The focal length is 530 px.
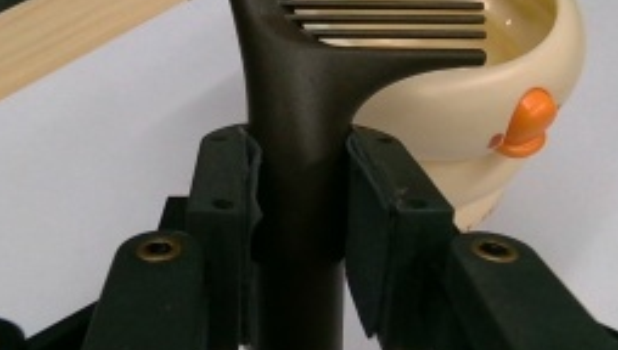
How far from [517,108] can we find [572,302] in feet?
0.312

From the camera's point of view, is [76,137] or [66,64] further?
[66,64]

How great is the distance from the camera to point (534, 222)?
0.237m

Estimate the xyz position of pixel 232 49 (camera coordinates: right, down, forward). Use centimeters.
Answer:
(-4.4, -7.1, 29.4)

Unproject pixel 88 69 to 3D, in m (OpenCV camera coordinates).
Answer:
(-0.122, -0.059, 0.282)

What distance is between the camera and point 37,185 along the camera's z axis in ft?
0.779

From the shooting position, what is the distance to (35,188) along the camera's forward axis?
237 mm

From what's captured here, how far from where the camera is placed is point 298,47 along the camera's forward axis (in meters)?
0.102

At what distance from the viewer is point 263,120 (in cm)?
10.3

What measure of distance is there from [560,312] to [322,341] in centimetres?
5.0

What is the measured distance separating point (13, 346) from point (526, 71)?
0.142 metres

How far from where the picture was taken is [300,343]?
102 millimetres

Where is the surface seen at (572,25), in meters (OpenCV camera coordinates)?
(0.079, -0.045, 0.166)

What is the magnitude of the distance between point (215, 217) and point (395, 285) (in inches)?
1.16

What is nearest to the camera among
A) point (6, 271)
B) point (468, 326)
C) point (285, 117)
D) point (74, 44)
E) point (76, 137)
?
point (468, 326)

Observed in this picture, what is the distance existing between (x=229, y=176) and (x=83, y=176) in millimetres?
180

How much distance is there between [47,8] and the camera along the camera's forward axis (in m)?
0.344

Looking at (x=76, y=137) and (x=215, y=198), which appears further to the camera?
(x=76, y=137)

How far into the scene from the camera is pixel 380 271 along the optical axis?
0.085 m

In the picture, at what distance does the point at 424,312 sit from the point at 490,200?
0.432ft

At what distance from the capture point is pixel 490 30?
21.4cm

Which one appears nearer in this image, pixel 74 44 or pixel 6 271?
pixel 6 271

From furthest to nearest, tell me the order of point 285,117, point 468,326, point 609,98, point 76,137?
point 609,98 > point 76,137 > point 285,117 > point 468,326
